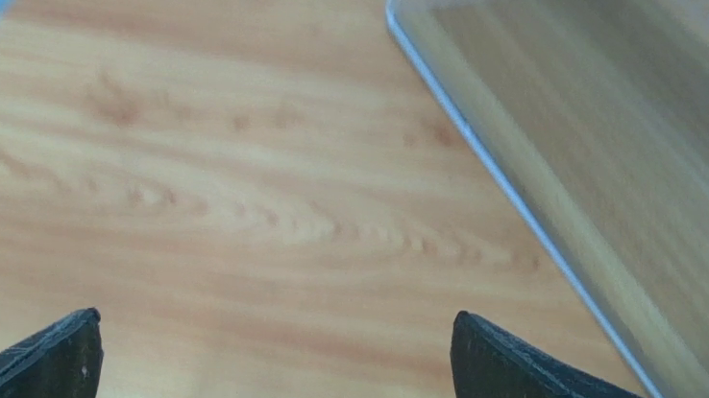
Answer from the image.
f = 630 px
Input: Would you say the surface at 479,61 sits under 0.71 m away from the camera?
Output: yes
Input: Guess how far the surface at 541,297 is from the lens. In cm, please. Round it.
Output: 31
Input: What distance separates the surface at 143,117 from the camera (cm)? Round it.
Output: 35
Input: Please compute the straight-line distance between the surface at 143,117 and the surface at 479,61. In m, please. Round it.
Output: 0.20
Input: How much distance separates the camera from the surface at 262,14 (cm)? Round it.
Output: 42
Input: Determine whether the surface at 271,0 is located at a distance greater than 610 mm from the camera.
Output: no
